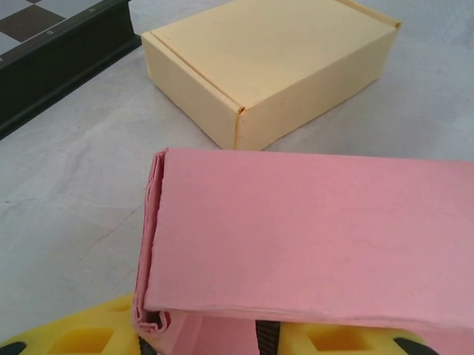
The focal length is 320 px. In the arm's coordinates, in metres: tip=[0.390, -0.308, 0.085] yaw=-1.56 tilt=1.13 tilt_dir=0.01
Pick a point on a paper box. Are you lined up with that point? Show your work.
Paper box: at (312, 238)
Where the gripper would land, going straight down: (208, 307)
Offset right in the picture ≈ 0.022 m
Offset up in the picture ≈ 0.003 m
Picture right, in the arm's axes = (cos(yaw), sin(yaw)) = (cos(-1.56), sin(-1.56)) = (0.011, -1.000)
Picture up, in the arm's axes = (-sin(yaw), cos(yaw)) = (1.000, 0.011)
Move = offset right × picture right + offset up × picture up = 0.022 × (0.011, -1.000) + 0.003 × (1.000, 0.011) = (0.003, -0.022) m
Target = tip + move = (0.390, -0.308) + (0.003, -0.022) = (0.393, -0.330) m
Length of the move = √(0.003² + (-0.022)²) = 0.022 m
Lined up (within 0.02 m)? 0.022 ≥ 0.02, so no
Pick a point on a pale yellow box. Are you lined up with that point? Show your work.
Pale yellow box: at (256, 65)
Where the gripper would land, going straight down: (208, 307)
Offset right in the picture ≈ 0.032 m
Offset up in the picture ≈ 0.151 m
Picture right, in the arm's axes = (cos(yaw), sin(yaw)) = (cos(-1.56), sin(-1.56)) = (0.011, -1.000)
Picture up, in the arm's axes = (-sin(yaw), cos(yaw)) = (1.000, 0.011)
Move = offset right × picture right + offset up × picture up = 0.032 × (0.011, -1.000) + 0.151 × (1.000, 0.011) = (0.151, -0.030) m
Target = tip + move = (0.390, -0.308) + (0.151, -0.030) = (0.541, -0.338) m
Length of the move = √(0.151² + (-0.030)²) = 0.154 m
Lined up (within 0.02 m)? 0.154 ≥ 0.02, so no
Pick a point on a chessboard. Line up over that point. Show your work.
Chessboard: at (11, 34)
Where the gripper would land, going straight down: (208, 307)
Offset right in the picture ≈ -0.138 m
Offset up in the picture ≈ 0.198 m
Picture right, in the arm's axes = (cos(yaw), sin(yaw)) = (cos(-1.56), sin(-1.56)) = (0.011, -1.000)
Picture up, in the arm's axes = (-sin(yaw), cos(yaw)) = (1.000, 0.011)
Move = offset right × picture right + offset up × picture up = -0.138 × (0.011, -1.000) + 0.198 × (1.000, 0.011) = (0.196, 0.140) m
Target = tip + move = (0.390, -0.308) + (0.196, 0.140) = (0.586, -0.168) m
Length of the move = √(0.196² + 0.140²) = 0.241 m
Lined up to begin with (within 0.02 m)? 0.241 ≥ 0.02, so no
